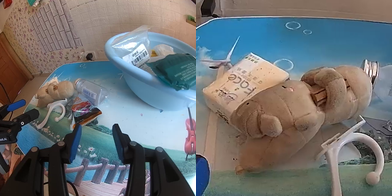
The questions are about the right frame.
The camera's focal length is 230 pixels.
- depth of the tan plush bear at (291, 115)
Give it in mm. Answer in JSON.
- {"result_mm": 138}
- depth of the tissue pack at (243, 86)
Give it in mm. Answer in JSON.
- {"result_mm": 183}
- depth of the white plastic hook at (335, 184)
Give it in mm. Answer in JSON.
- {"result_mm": 145}
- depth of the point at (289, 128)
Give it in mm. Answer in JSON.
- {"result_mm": 139}
